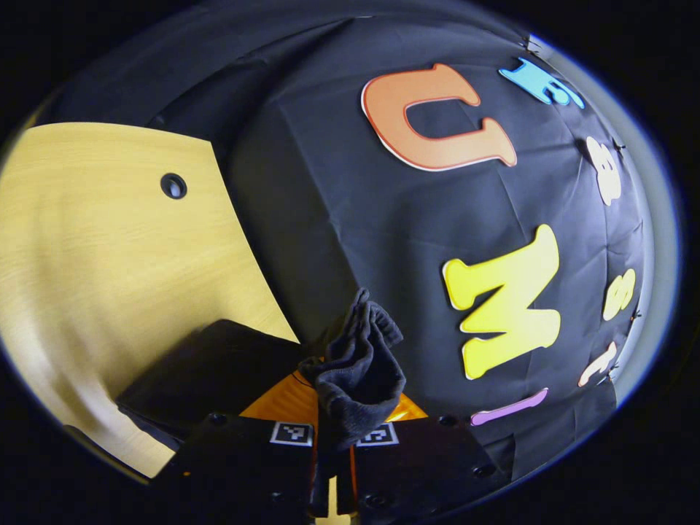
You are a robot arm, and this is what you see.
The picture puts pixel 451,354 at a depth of 463mm.
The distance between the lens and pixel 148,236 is 221mm.
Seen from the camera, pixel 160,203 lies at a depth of 253mm.
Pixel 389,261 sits 430mm from the camera.
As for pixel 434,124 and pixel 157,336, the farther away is pixel 434,124.
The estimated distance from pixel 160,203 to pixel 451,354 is 654mm.
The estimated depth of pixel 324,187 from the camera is 405mm.
